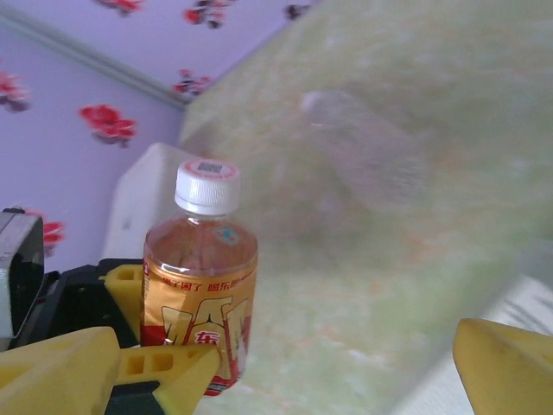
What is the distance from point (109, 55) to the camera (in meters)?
0.728

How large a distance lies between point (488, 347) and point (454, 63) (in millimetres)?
276

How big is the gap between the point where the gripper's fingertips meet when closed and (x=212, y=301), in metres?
0.074

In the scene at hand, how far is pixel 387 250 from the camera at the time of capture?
0.285 m

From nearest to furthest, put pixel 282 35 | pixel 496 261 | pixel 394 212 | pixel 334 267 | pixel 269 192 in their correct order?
pixel 496 261 < pixel 394 212 < pixel 334 267 < pixel 269 192 < pixel 282 35

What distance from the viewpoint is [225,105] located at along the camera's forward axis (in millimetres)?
623

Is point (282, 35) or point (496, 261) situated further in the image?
point (282, 35)

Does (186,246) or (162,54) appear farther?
(162,54)

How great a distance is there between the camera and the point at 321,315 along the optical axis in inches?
12.58

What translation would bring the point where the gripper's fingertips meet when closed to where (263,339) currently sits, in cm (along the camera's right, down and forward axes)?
(-1.9, 10.9, 28.0)

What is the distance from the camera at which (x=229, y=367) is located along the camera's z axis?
18.2 centimetres

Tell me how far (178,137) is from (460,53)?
0.688 meters

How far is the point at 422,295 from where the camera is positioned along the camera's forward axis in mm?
252

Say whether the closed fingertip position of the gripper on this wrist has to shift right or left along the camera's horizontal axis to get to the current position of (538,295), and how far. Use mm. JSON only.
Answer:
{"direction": "right", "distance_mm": 117}

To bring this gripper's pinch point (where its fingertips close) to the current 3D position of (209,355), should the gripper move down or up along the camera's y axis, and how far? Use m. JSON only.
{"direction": "down", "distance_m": 0.037}

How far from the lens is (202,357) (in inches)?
6.46

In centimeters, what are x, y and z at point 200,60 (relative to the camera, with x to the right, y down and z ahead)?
(-16.4, -30.7, 69.5)

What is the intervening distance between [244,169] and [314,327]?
0.871 ft

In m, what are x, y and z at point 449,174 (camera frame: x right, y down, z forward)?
(0.133, -0.026, 0.261)

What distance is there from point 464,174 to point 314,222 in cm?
15.6

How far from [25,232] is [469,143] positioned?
0.286m

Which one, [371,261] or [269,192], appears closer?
[371,261]

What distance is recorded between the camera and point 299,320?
33.9 centimetres

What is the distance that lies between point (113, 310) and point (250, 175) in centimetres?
31.1

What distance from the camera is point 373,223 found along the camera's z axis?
0.992ft

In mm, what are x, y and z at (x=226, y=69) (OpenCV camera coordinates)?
(-110, -291, 705)

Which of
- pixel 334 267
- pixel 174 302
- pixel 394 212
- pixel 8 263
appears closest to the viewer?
pixel 8 263
